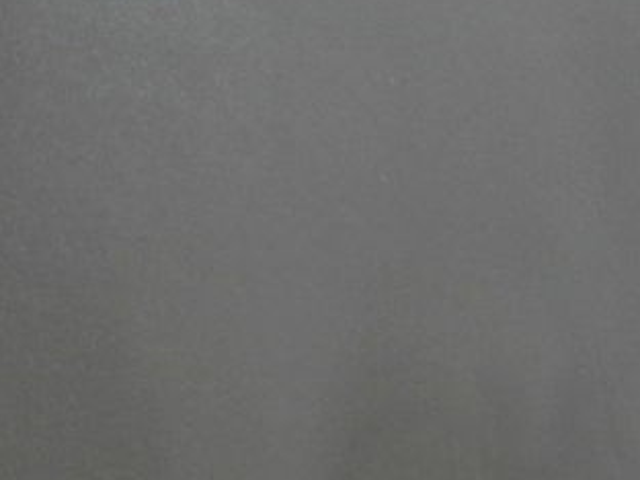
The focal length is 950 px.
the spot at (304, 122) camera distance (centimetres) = 19.8
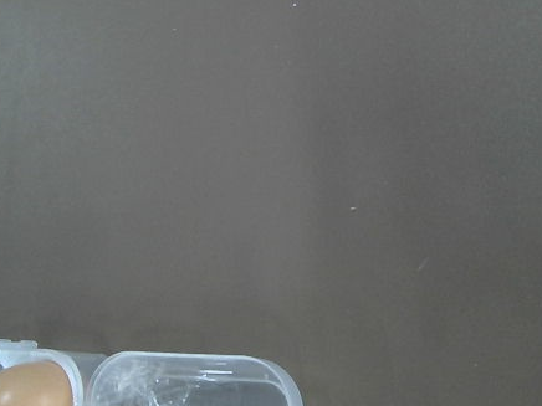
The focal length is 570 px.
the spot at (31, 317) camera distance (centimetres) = 33.2
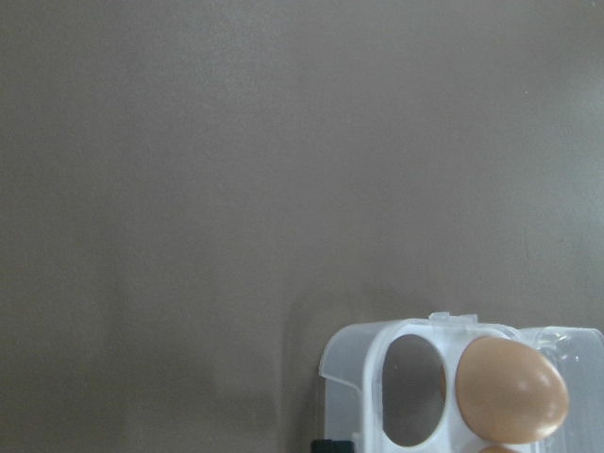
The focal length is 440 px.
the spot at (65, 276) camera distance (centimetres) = 14.0
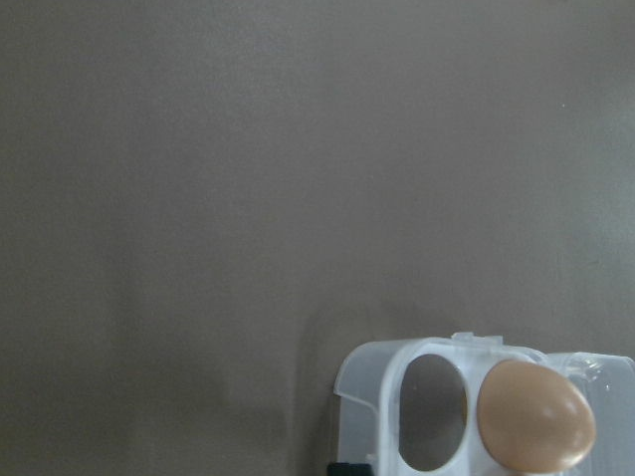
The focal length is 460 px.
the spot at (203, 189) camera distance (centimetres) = 17.1
